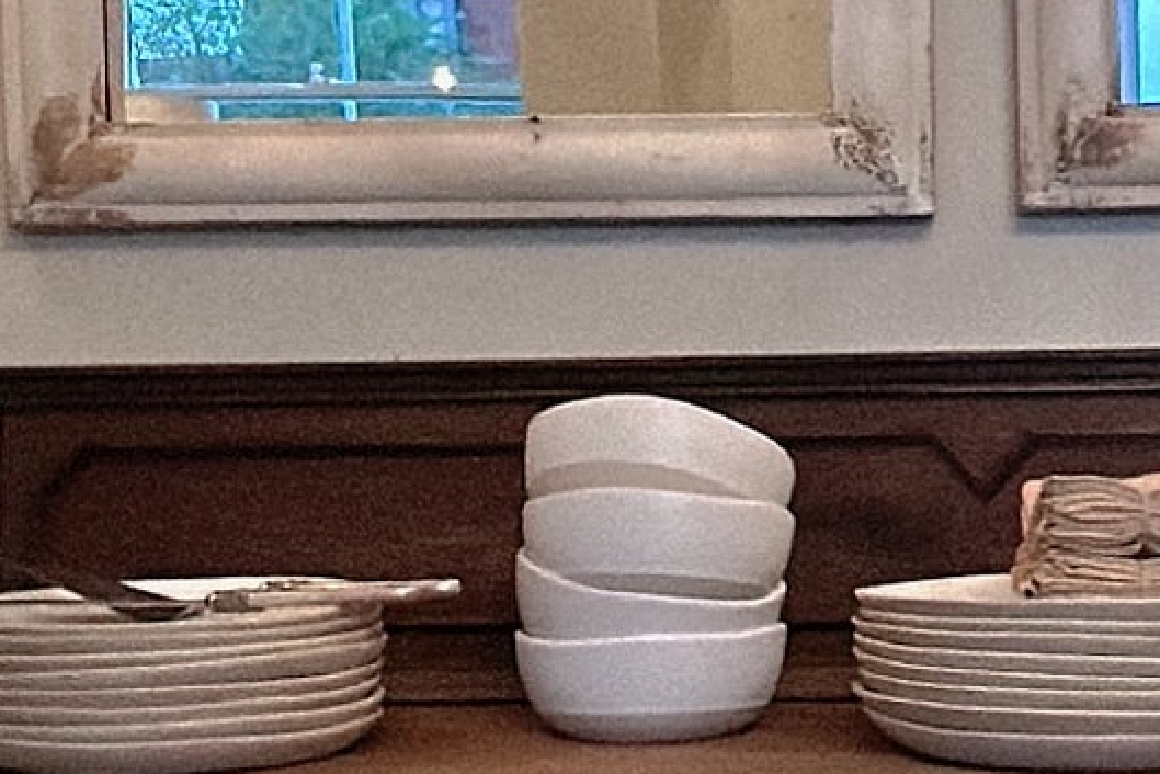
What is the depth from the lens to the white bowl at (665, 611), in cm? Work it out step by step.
Opposite edges: (515, 594), (780, 624)
Physical size across the view ~ 15.4 cm
Apparent size = sqrt((780 - 515)**2 + (624 - 594)**2) = 267 px
Focal length ~ 3210 px
Distance = focal length * physical size / apparent size = 3210 * 15.4 / 267 = 185.1 cm
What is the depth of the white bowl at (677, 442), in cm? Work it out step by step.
Opposite edges: (524, 447), (791, 459)
Physical size across the view ~ 15.6 cm
Apparent size = sqrt((791 - 524)**2 + (459 - 447)**2) = 267 px
Distance = focal length * physical size / apparent size = 3210 * 15.6 / 267 = 187.6 cm
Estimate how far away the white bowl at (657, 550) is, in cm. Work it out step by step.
Opposite edges: (526, 559), (793, 537)
Physical size across the view ~ 15.5 cm
Apparent size = sqrt((793 - 526)**2 + (559 - 537)**2) = 268 px
Distance = focal length * physical size / apparent size = 3210 * 15.5 / 268 = 185.7 cm
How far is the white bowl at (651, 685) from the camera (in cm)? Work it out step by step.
Opposite edges: (523, 690), (781, 672)
Physical size across the view ~ 14.9 cm
Apparent size = sqrt((781 - 523)**2 + (690 - 672)**2) = 259 px
Distance = focal length * physical size / apparent size = 3210 * 14.9 / 259 = 184.7 cm
